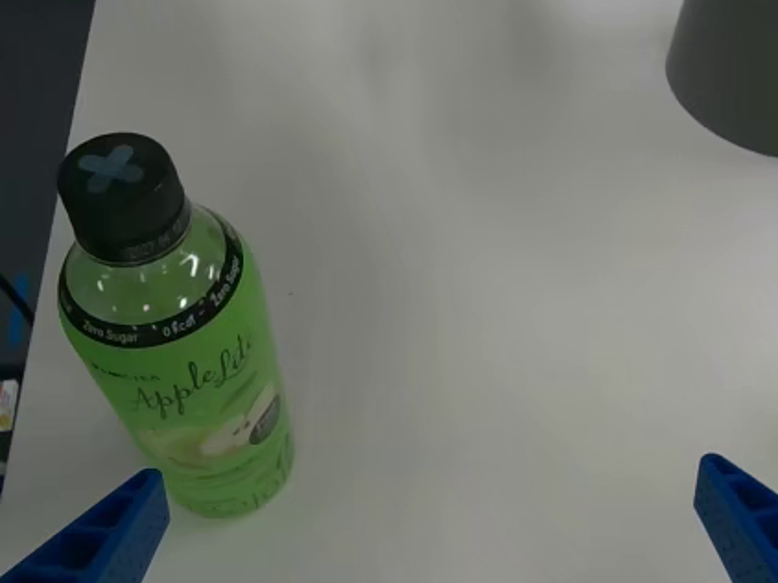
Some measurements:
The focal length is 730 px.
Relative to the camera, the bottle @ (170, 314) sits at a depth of 21cm.
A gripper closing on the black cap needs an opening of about 3cm.
